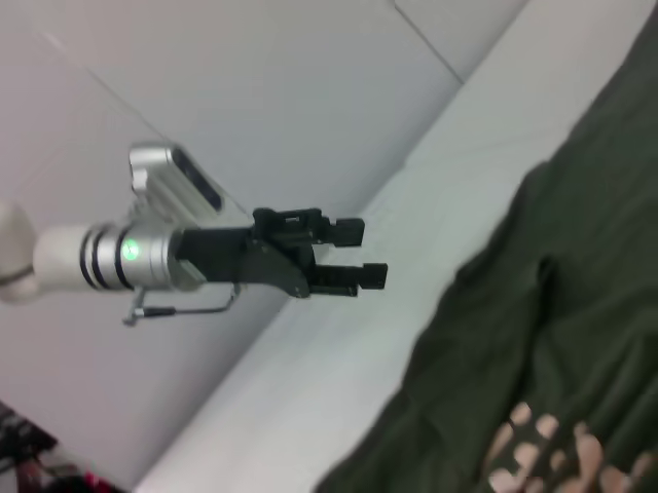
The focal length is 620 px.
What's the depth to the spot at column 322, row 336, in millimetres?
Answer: Roughly 734 millimetres
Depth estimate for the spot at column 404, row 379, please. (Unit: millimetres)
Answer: Roughly 481 millimetres
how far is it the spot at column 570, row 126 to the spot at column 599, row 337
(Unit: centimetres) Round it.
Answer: Roughly 32 centimetres
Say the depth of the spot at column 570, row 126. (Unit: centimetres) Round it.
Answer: Roughly 62 centimetres
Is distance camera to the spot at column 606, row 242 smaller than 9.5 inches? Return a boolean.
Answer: False
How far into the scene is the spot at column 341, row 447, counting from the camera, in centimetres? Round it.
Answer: Roughly 52 centimetres
